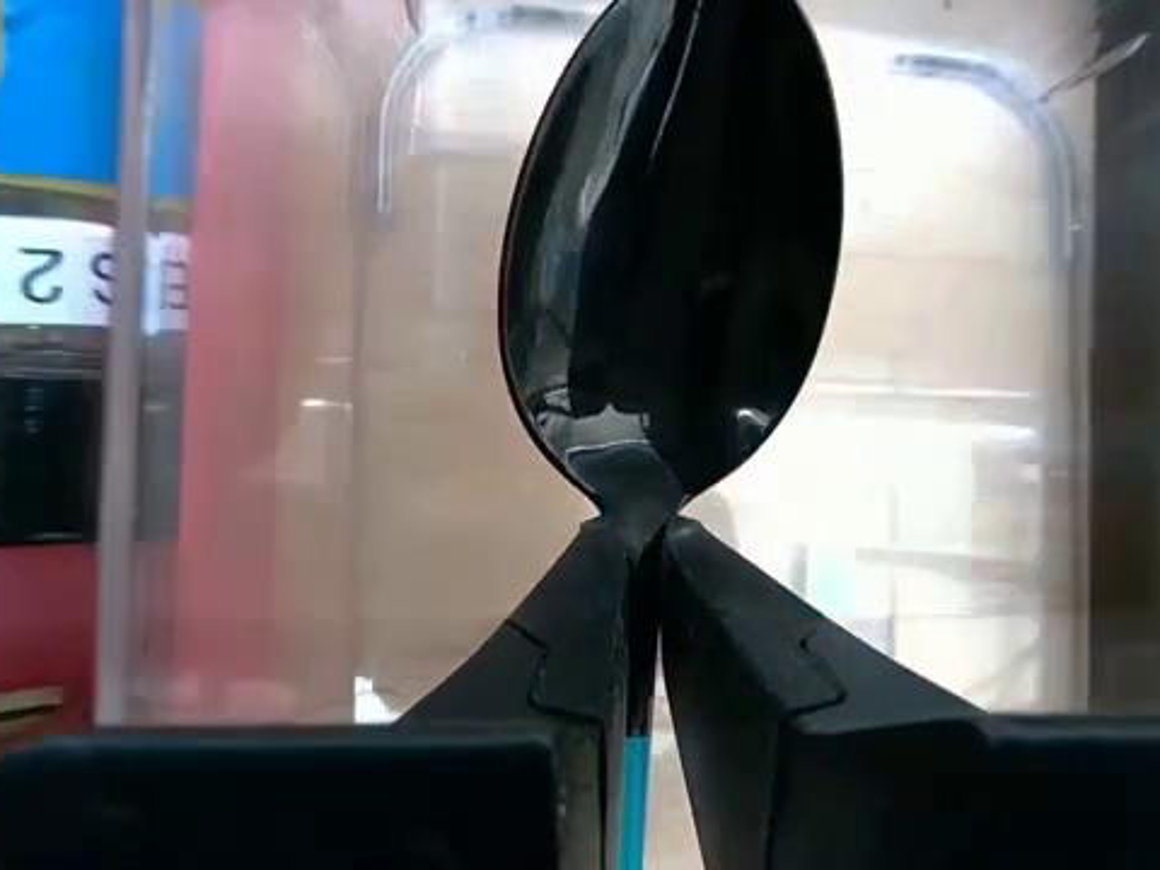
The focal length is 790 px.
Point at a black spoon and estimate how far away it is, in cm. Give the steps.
Position in the image: (673, 233)
Edge pixels: (501, 288), (832, 288)
Apparent span = 832 - 501 = 331 px
Actual span ≈ 4.3 cm
Distance = focal length * actual span / apparent span = 790 * 4.3 / 331 = 10.3 cm
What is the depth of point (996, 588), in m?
0.166
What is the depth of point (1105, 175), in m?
0.171
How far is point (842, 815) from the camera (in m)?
0.050
